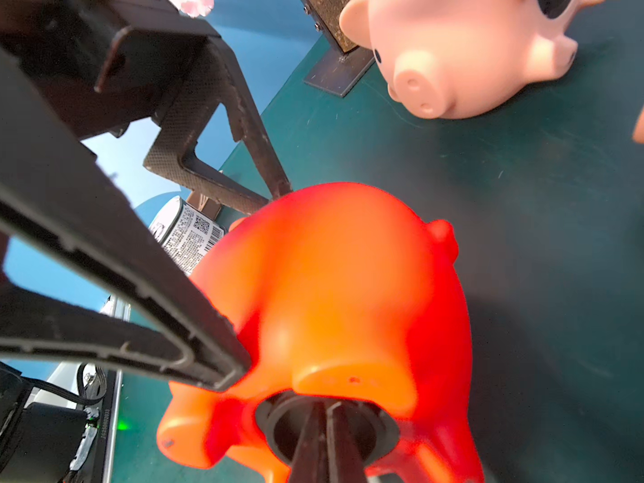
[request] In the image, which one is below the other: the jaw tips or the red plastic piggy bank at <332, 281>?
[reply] the jaw tips
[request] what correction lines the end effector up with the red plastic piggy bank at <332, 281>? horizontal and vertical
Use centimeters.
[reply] right: 0.3 centimeters, up: 4.4 centimeters
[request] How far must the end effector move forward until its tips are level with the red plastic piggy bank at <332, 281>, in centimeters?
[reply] 0.9 centimeters
